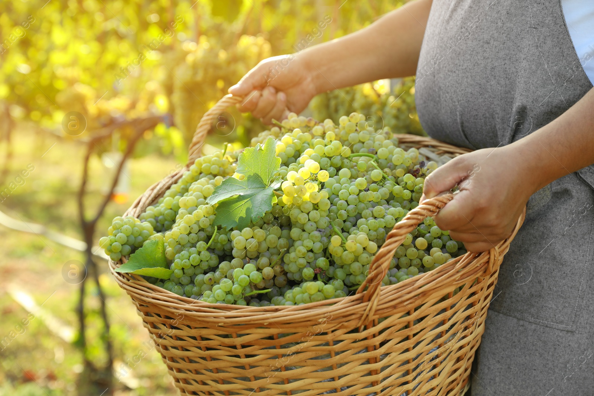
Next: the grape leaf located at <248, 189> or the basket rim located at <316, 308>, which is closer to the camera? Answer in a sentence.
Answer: Between the grape leaf located at <248, 189> and the basket rim located at <316, 308>, the one closer to the camera is the basket rim.
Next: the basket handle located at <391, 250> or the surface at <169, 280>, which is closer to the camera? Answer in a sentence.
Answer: Between the basket handle located at <391, 250> and the surface at <169, 280>, the one closer to the camera is the basket handle located at <391, 250>.
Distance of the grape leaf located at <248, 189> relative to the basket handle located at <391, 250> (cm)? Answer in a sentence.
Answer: The distance from the basket handle located at <391, 250> to the grape leaf located at <248, 189> is 21.3 centimeters.
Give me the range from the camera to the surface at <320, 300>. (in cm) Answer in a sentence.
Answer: Seen from the camera, the surface at <320, 300> lies at a depth of 64.5 centimeters.
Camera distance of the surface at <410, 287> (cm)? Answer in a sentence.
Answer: The distance from the camera to the surface at <410, 287> comes out to 62.9 centimeters.
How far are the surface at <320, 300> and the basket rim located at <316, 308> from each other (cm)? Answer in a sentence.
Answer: The distance separating the surface at <320, 300> and the basket rim located at <316, 308> is roughly 3.2 centimeters.
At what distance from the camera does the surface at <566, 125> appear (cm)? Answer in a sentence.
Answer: In camera coordinates, the surface at <566, 125> has a depth of 65.6 centimeters.
